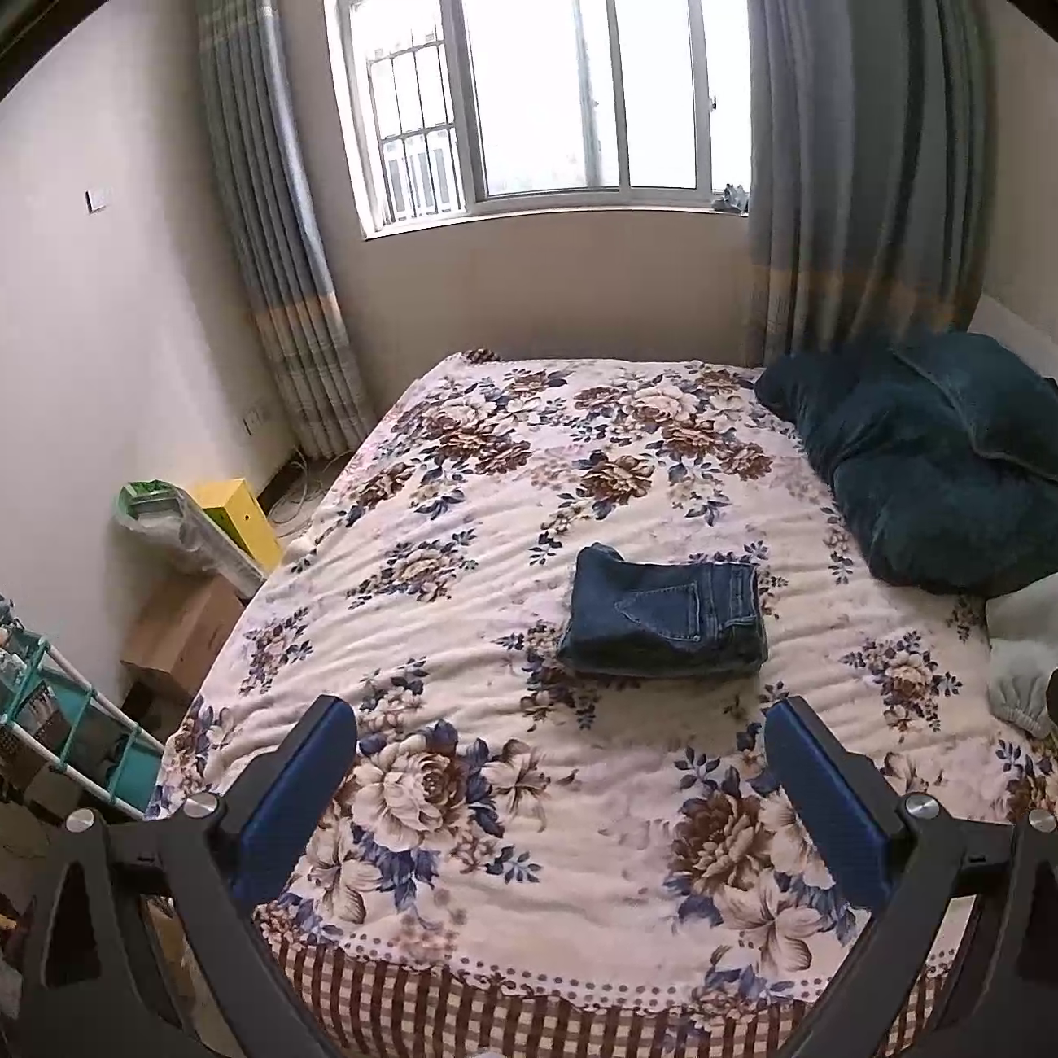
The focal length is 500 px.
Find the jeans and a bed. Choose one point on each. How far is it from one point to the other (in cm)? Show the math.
Jeans: pixel (663, 611), depth ≈ 70.9 cm
Bed: pixel (472, 815), depth ≈ 60.9 cm
Gap in the image plane ≈ 38.2 cm
Depth gap = 70.9 - 60.9 = 10.0 cm
Straight-line distance = √(gap in the image plane² + depth gap²) = √(38.2² + 10.0²) = 39.5 cm
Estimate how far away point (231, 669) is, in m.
0.830
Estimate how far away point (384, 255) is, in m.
1.534
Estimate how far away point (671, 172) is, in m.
1.334
